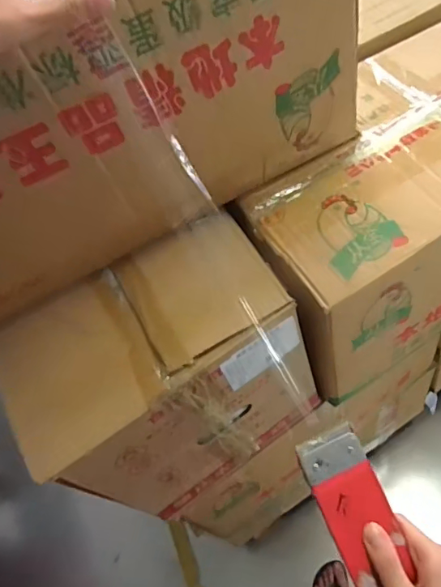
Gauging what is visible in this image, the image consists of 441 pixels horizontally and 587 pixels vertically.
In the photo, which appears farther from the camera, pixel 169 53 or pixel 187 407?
pixel 187 407

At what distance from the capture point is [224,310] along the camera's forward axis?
22.74 inches

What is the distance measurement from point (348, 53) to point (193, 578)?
1501mm

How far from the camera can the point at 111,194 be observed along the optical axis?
21.34 inches

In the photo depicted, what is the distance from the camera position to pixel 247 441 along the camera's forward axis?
75.4cm

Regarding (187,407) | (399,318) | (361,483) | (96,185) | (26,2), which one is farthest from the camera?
(399,318)

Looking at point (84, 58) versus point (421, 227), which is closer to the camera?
point (84, 58)

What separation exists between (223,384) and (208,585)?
3.929ft

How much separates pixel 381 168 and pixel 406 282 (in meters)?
0.156

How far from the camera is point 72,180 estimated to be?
1.680 feet

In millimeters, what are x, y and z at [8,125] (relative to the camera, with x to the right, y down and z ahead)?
(-165, -137, 460)

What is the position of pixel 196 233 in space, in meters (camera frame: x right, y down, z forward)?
(-0.022, -0.073, 0.650)

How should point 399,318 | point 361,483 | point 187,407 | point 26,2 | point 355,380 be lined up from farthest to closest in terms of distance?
point 355,380
point 399,318
point 187,407
point 361,483
point 26,2

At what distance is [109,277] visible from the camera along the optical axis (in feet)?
2.114

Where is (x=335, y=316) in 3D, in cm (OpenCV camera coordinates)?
(13.7, 2.8, 56.7)

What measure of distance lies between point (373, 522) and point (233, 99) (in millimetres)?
432

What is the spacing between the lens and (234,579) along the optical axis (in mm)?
1492

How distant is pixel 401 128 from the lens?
2.201 ft

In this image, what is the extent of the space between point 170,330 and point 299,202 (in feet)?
0.738

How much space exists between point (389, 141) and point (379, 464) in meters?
1.229

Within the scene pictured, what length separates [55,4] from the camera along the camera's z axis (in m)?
0.382

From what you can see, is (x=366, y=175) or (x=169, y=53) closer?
(x=169, y=53)

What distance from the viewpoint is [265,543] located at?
149.1 centimetres
